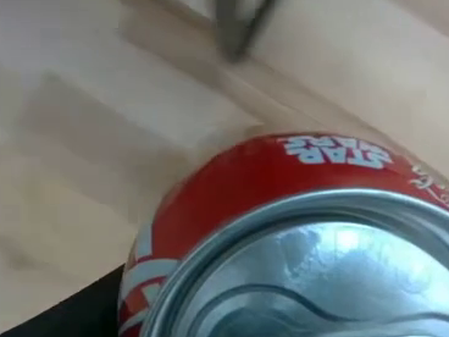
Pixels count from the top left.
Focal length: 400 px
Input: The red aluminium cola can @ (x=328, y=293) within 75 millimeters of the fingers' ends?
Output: Yes.
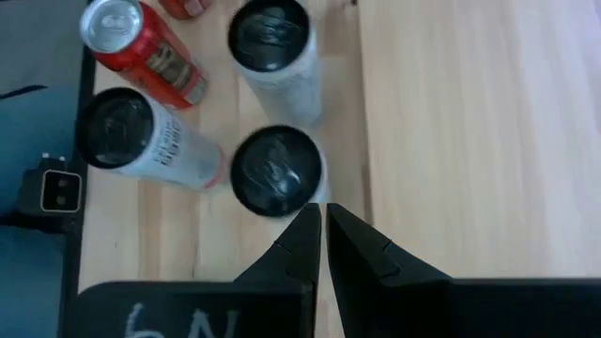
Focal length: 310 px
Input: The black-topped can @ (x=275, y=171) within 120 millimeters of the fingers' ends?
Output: Yes.
